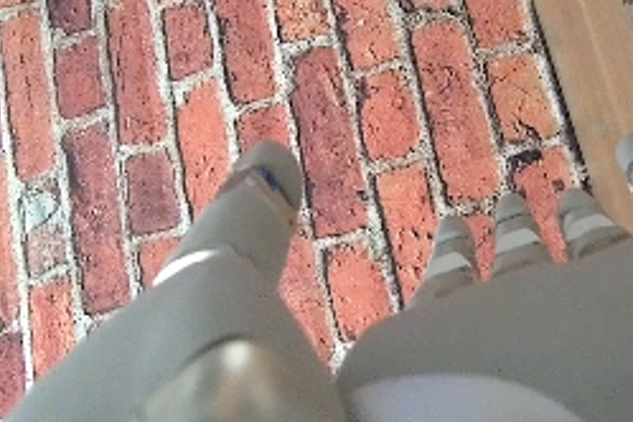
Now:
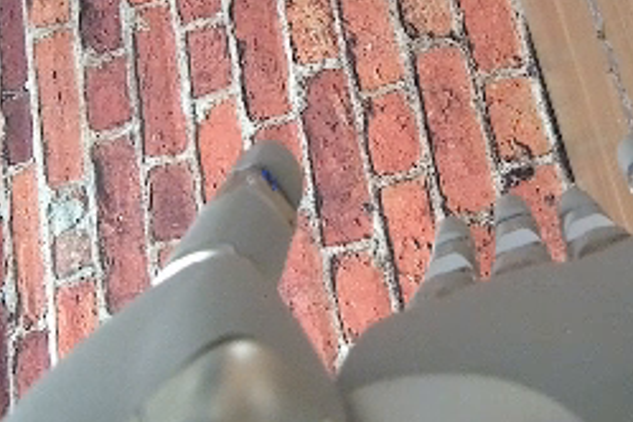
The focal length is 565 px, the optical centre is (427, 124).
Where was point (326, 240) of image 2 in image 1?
[318, 232]
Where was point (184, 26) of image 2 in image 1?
[160, 3]
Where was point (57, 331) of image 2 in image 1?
[31, 333]
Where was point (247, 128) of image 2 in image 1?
[230, 112]
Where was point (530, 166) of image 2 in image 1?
[536, 149]
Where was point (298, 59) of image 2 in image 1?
[284, 37]
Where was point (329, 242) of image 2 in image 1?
[320, 234]
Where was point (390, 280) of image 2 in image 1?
[387, 274]
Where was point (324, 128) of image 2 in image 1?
[313, 111]
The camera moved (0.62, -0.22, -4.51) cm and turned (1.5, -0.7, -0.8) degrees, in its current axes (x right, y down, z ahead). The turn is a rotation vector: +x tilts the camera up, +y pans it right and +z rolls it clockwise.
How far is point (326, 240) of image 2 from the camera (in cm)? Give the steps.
Match in image 1: (318, 232)
Lens distortion: small, but non-square pixels can throw off triangulation
Depth ≈ 62.5 cm
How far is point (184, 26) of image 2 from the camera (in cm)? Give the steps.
Match in image 1: (160, 3)
Lens distortion: small, but non-square pixels can throw off triangulation
Depth ≈ 70.5 cm
